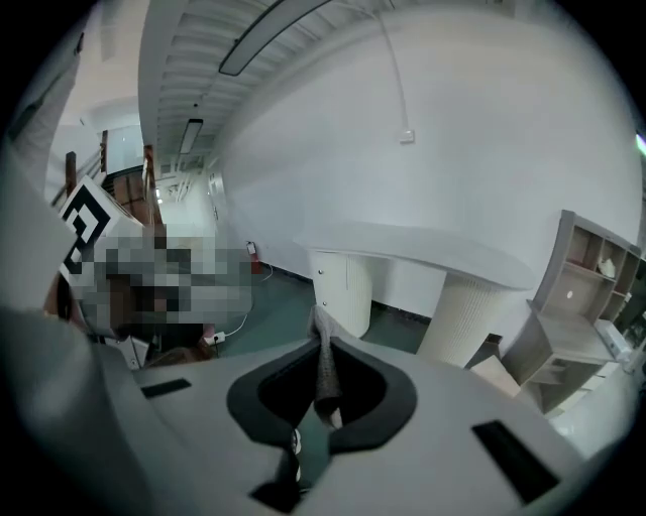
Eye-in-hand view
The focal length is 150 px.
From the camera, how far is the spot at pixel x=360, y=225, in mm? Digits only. 1014
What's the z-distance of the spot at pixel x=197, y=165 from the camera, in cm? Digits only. 291.6
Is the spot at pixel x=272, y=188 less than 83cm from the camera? no
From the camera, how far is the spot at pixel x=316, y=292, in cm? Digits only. 96.0
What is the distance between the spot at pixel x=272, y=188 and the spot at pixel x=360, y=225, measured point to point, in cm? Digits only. 119.0
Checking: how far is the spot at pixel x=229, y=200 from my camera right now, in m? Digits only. 2.407
